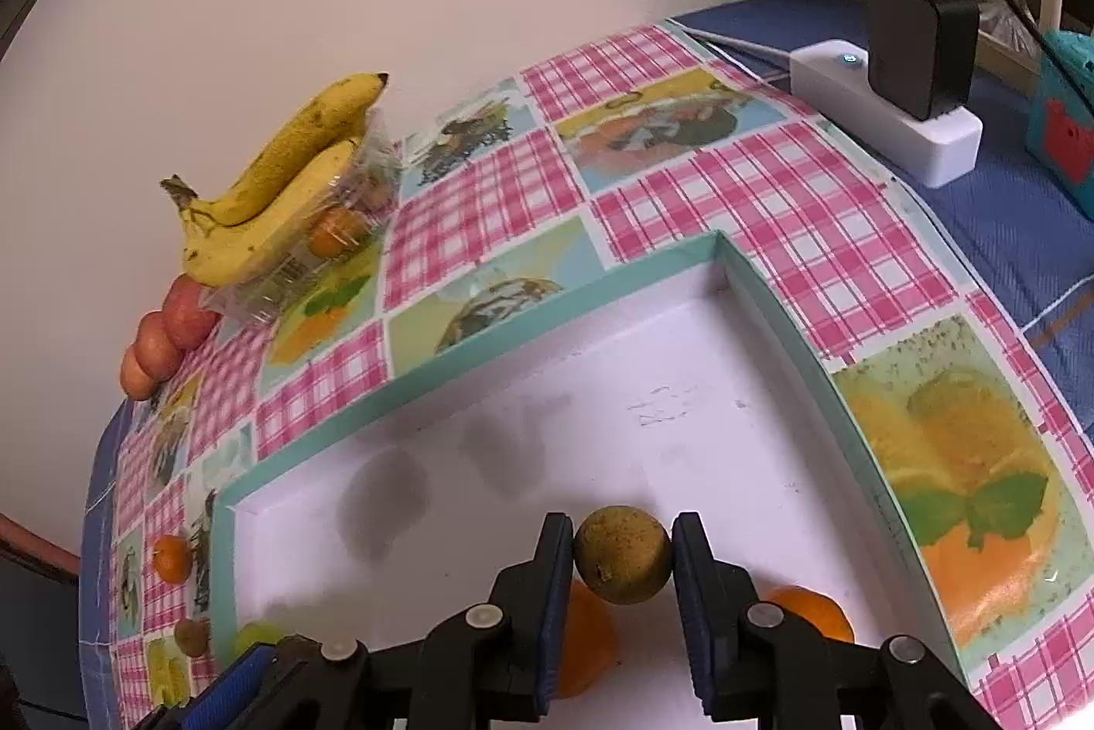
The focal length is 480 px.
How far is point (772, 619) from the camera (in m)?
0.075
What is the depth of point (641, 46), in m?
0.301
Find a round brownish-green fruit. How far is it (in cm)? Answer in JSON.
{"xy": [620, 549], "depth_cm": 11.0}
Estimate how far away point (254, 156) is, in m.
0.311
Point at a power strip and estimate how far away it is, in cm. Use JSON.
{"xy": [935, 150], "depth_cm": 16.0}
